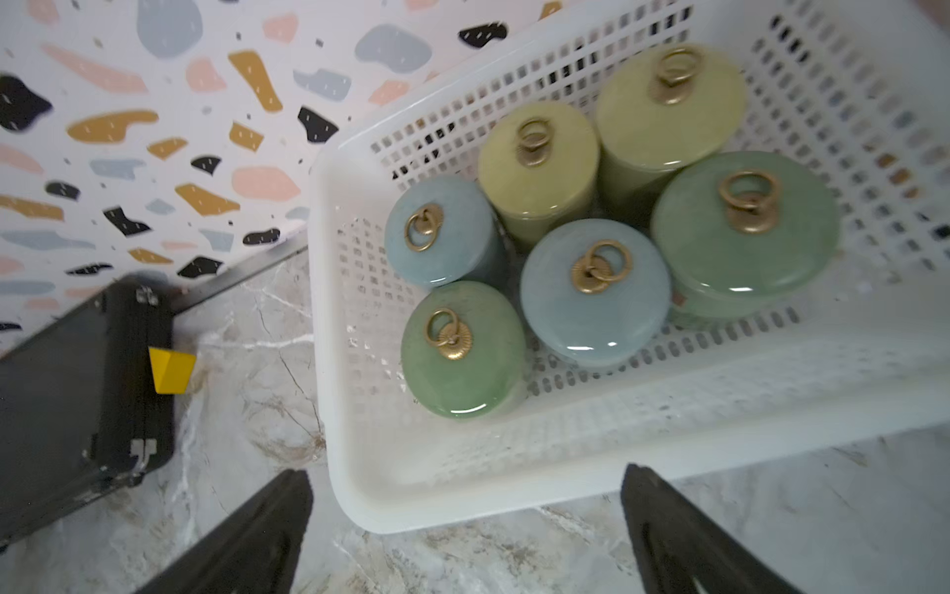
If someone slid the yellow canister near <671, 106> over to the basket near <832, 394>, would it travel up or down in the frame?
Down.
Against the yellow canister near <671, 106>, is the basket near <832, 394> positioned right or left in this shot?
Right.
